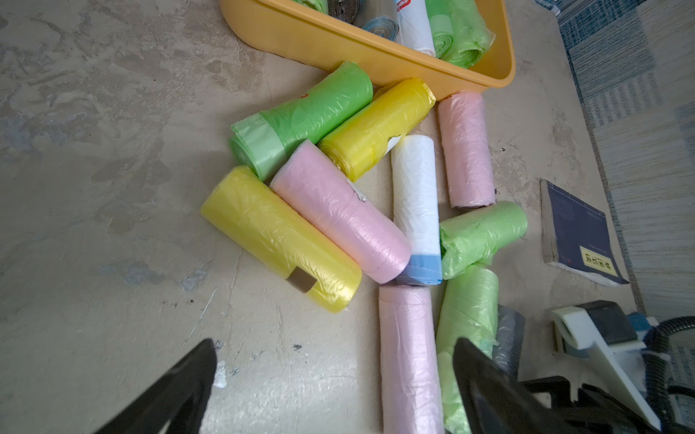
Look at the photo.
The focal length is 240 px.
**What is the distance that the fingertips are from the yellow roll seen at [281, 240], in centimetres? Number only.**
9.3

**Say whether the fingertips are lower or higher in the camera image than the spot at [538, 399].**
higher

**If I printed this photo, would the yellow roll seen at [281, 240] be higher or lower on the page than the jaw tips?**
higher

